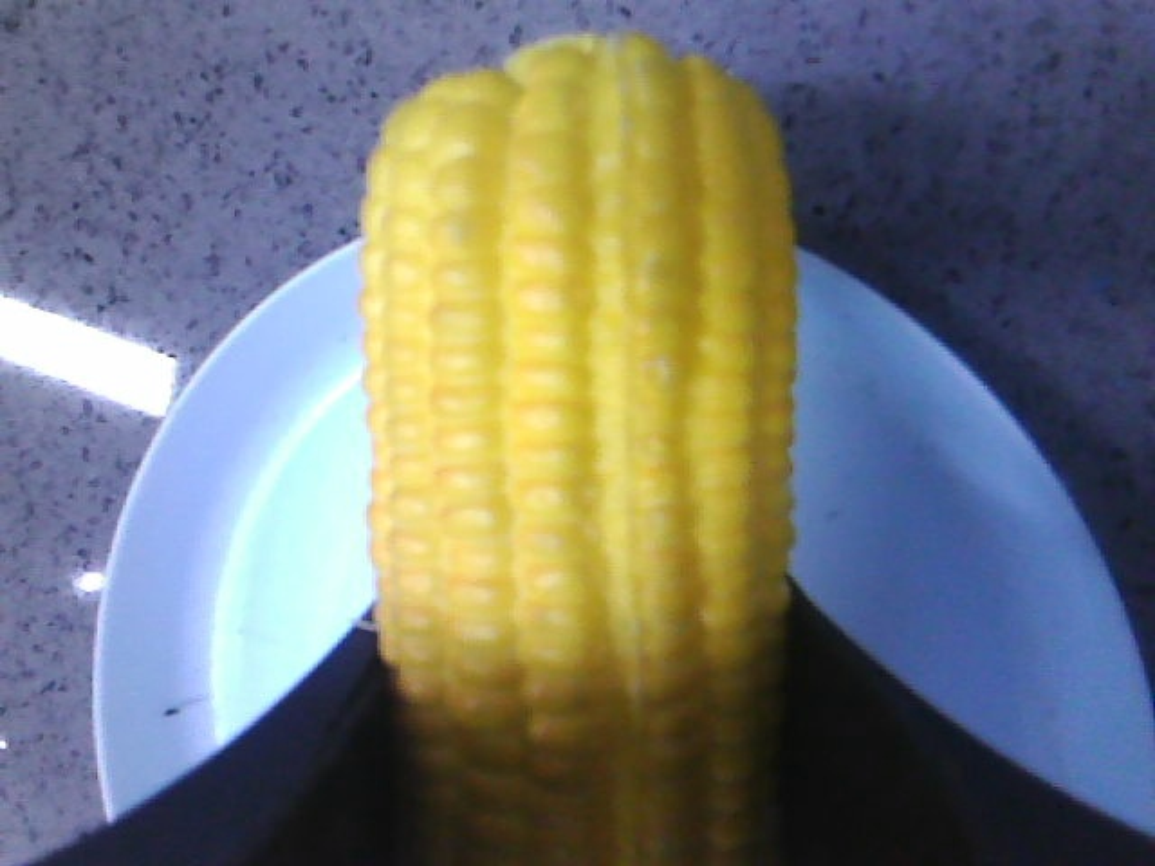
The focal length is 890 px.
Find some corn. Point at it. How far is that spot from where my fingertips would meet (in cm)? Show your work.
Where the fingertips would meet: at (594, 655), depth ~ 11.7 cm
Corn: at (580, 253), depth ~ 9.3 cm
Forward = object depth - fingertip depth = 9.3 - 11.7 = -2.4 cm
Right of the fingertips ~ -0.2 cm
Down from the fingertips ~ -4.8 cm
Straight-line distance = sqrt(forward**2 + right**2 + down**2) = sqrt((-2.4)**2 + (-0.2)**2 + (-4.8)**2) = 5.4 cm
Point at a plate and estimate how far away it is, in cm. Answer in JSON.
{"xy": [944, 545], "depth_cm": 14.4}
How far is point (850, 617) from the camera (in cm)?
15.2
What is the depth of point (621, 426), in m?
0.093
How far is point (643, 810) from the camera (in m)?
0.095
